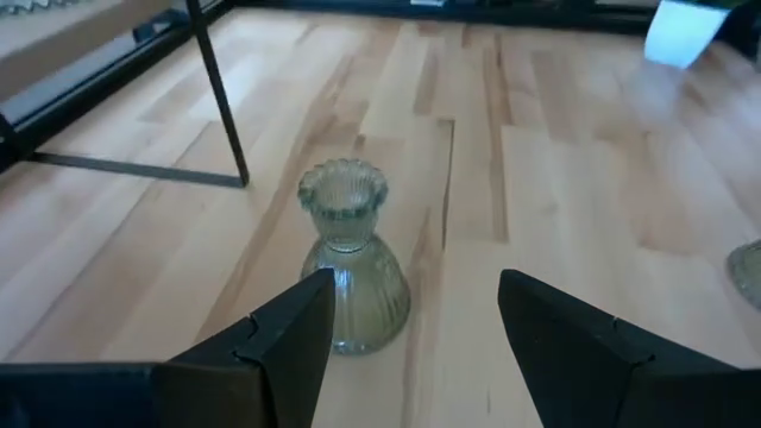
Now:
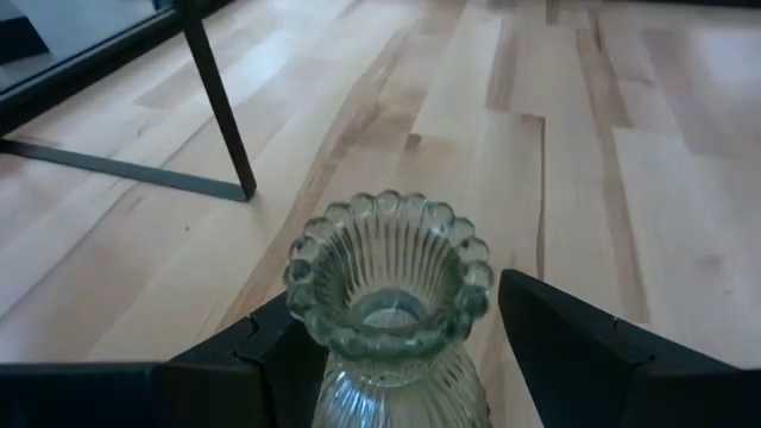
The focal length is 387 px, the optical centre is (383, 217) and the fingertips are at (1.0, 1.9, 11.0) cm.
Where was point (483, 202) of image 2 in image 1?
[408, 179]
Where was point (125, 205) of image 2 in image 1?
[150, 196]
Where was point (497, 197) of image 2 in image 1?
[418, 176]
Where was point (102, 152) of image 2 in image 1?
[123, 158]
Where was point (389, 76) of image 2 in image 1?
[340, 92]
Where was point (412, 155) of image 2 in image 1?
[360, 149]
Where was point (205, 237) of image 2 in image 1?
[213, 218]
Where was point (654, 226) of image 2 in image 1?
[520, 189]
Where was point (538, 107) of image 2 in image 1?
[451, 112]
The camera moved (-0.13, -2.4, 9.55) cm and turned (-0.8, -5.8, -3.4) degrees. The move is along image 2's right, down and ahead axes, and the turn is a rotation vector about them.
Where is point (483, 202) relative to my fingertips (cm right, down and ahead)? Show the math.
Same point in image 1: (408, 179)
Lens distortion: small
With the camera's turn undone = (408, 179) rotated by (0.8, 5.8, 3.4) degrees = (450, 176)
Parallax in x = 450 − 483 = -33 px
Pixels from centre = 450 − 383 = 67 px
Depth = (focal length × move right − pixels from centre × move ahead) / parallax = (387 × (-0.13) − 67 × 9.55) / (-33) = (-50.31 − 639.85) / (-33) = -690.16 / (-33) = 20.9 cm
Right of the camera = (x − centre x) × depth / focal length = (483 − 383) × 20.9 / 387 = 5.4 cm
Down from the camera = (y − centre y) × depth / focal length = (202 − 217) × 20.9 / 387 = -0.8 cm
Offset = (right, down, depth) − fingertips = (5.4, -0.8, 20.9) − (1.0, 1.9, 11.0) = (4.4, -2.7, 9.9) cm
Between the fingers? no
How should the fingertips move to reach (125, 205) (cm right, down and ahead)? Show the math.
Same point in image 1: (150, 196)
Lens distortion: small
With the camera's turn undone = (150, 196) rotated by (0.8, 5.8, 3.4) degrees = (202, 180)
Parallax in x = 202 − 125 = 77 px
Pixels from centre = 202 − 383 = -181 px
Depth = (focal length × move right − pixels from centre × move ahead) / parallax = (387 × (-0.13) − (-181) × 9.55) / 77 = (-50.31 − (-1728.55)) / 77 = 1678.24 / 77 = 21.8 cm
Right of the camera ≈ -14.8 cm
Down from the camera ≈ -0.7 cm
Offset = (right, down, depth) − fingertips = (-14.8, -0.7, 21.8) − (1.0, 1.9, 11.0) = (-15.8, -2.6, 10.8) cm
Between the fingers? no
